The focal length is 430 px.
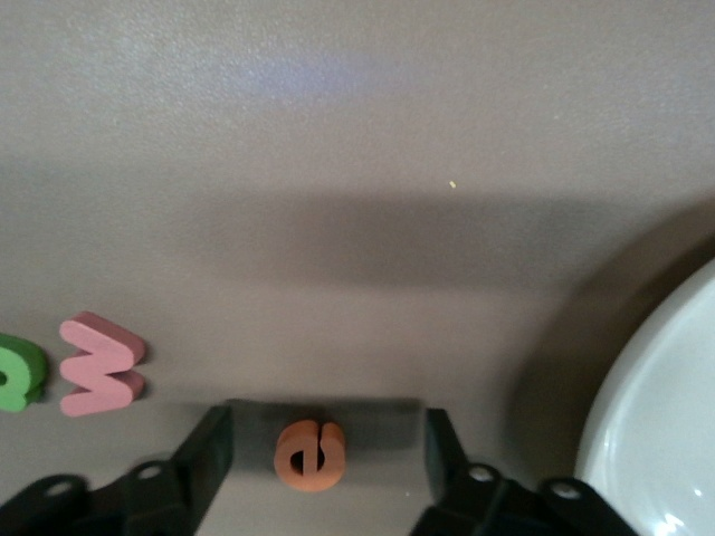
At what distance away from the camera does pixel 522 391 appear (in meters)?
0.155

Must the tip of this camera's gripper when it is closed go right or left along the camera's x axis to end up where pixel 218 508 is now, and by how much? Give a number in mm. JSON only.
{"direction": "left", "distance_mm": 44}

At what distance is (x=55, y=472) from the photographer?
161 millimetres

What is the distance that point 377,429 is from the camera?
0.159m

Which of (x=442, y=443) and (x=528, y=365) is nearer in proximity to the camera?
(x=442, y=443)

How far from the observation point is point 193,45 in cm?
12.4

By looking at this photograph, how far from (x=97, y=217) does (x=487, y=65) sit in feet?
0.424

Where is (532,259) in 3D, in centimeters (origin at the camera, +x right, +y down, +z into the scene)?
(5.7, -0.3, 14.3)

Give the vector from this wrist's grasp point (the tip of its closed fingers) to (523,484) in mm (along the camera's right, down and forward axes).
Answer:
(74, 23, 1)

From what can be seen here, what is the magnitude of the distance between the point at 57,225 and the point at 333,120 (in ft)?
0.308

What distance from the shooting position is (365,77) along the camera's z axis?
0.418 ft

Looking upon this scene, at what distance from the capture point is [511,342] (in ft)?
0.493

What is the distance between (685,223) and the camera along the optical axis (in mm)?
140

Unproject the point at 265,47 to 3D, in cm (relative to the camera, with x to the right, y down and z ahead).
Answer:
(-2.8, -6.5, 12.5)

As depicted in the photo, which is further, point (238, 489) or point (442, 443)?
point (238, 489)

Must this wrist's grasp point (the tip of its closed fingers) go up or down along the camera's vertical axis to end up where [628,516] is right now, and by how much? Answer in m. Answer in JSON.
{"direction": "down", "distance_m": 0.031}

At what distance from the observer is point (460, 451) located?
0.405 feet

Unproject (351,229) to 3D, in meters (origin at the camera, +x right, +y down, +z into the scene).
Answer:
(-0.003, -0.013, 0.139)

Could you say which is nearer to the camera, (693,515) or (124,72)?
(124,72)

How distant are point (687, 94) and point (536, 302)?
77 millimetres

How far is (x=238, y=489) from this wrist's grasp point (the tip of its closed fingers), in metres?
0.043

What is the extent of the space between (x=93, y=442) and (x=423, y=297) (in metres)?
0.132

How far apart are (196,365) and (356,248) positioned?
7.0 centimetres

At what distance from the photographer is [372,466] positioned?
16.3 cm

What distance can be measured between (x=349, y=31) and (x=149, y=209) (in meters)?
0.082
